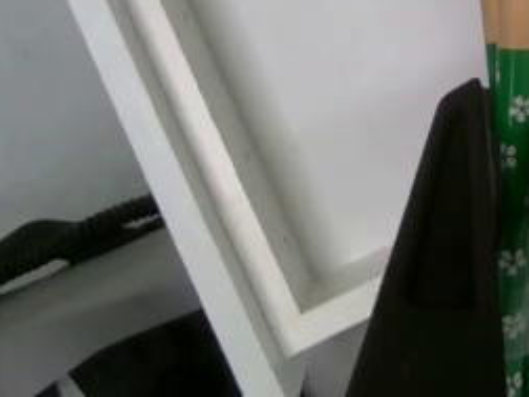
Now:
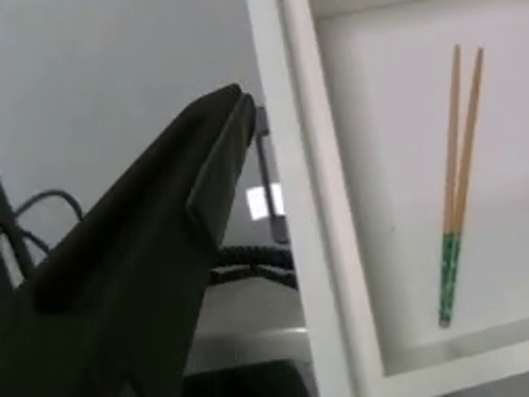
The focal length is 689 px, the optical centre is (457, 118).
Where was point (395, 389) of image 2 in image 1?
[319, 322]
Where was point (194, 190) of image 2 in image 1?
on the gripper
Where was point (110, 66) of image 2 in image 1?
out of view
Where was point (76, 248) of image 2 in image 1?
on the gripper
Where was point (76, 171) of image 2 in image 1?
out of view
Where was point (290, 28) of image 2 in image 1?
out of view
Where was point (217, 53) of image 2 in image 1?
out of view
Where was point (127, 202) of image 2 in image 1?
on the gripper
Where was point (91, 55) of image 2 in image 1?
out of view
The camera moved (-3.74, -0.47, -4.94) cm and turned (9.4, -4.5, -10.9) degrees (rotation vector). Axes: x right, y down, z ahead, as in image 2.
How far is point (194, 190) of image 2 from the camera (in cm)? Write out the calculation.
Same point in image 1: it moves with the camera, so can't triangulate
Depth ≈ 9.6 cm
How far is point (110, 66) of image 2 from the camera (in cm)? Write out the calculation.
Same point in image 1: out of view, so can't triangulate
Depth ≈ 93.7 cm
